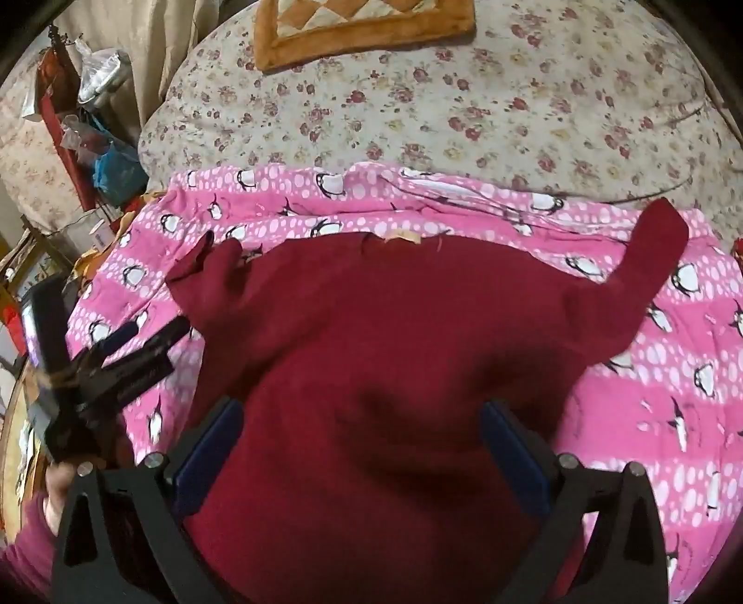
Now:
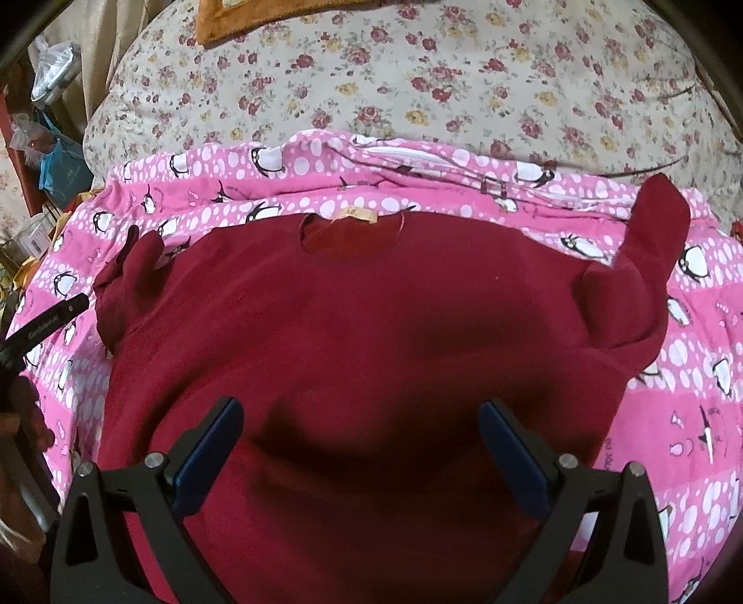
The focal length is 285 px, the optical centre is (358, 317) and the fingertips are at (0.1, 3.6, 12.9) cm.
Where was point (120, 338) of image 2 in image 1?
[209, 324]
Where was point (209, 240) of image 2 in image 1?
[283, 249]
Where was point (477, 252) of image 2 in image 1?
[494, 269]
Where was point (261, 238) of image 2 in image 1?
[327, 250]
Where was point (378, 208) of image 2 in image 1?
[421, 231]
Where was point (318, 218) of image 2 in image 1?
[374, 237]
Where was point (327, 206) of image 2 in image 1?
[380, 227]
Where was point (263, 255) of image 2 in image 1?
[329, 265]
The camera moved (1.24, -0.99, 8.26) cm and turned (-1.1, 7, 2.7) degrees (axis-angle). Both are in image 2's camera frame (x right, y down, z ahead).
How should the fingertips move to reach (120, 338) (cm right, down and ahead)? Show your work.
In image 1: (209, 324)
Lens distortion: too large to triangulate
Depth by eye ~ 19.4 cm
Right of the camera ~ -22.0 cm
Down from the camera ~ 1.9 cm
From the fingertips = (right, down, depth) - fingertips = (-22.0, 1.9, 19.4) - (0.1, 3.6, 12.9) = (-22.1, -1.7, 6.5) cm
Between the fingers? no
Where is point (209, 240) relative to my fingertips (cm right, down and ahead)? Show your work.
In image 1: (283, 249)
Lens distortion: too large to triangulate
Depth by eye ~ 27.9 cm
Right of the camera ~ -16.7 cm
Down from the camera ~ -8.6 cm
From the fingertips = (right, down, depth) - fingertips = (-16.7, -8.6, 27.9) - (0.1, 3.6, 12.9) = (-16.8, -12.2, 15.0) cm
Between the fingers? no
